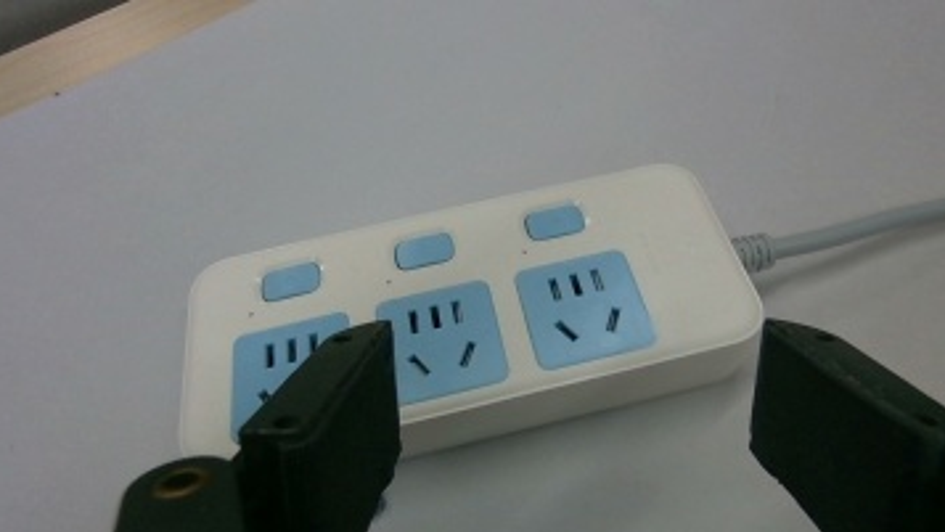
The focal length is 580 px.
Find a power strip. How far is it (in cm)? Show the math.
Pixel: (565, 297)
Opposite edges: (183, 386), (739, 263)
Span in the image = √((739 - 183)² + (386 - 263)²) = 569 px
True span ≈ 16.6 cm
Depth = focal length · true span / span in the image = 580 · 16.6 / 569 = 16.9 cm
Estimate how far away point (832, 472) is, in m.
0.080
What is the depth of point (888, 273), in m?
0.202
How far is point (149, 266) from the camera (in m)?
0.221
